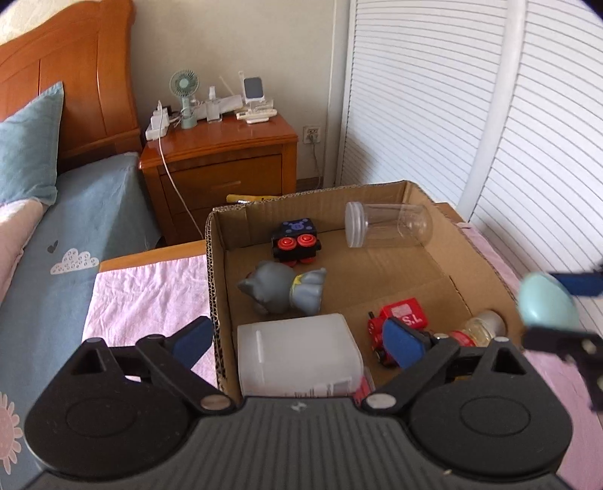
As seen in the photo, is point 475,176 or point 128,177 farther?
point 128,177

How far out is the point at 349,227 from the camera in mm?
312

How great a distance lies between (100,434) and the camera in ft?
0.129

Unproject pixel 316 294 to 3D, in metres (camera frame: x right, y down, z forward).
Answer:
(0.015, 0.034, 0.229)

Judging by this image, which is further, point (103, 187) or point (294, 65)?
point (294, 65)

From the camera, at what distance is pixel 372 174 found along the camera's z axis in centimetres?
104.8

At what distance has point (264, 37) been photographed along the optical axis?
2.752ft

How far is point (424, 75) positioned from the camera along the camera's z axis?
24.14 inches

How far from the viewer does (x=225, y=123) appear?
33.29 inches

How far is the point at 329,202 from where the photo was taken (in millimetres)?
319

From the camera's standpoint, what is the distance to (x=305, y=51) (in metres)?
0.925

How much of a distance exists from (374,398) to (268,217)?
10.40 inches

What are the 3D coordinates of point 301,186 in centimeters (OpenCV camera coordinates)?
(2.1, -33.1, 138.2)

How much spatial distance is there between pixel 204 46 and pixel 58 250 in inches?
33.59

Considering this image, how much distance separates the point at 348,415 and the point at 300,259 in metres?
0.249

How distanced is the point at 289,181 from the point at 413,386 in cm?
87.0

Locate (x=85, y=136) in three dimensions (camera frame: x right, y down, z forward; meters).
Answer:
(-0.715, -0.393, 0.685)

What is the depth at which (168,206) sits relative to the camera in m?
0.793

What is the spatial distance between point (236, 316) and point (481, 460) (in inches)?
9.54

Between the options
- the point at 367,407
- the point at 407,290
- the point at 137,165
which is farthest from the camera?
the point at 137,165

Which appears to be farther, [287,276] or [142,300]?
[142,300]

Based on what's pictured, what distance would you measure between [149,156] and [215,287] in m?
0.671

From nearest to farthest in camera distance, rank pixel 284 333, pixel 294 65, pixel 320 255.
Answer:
pixel 284 333 < pixel 320 255 < pixel 294 65
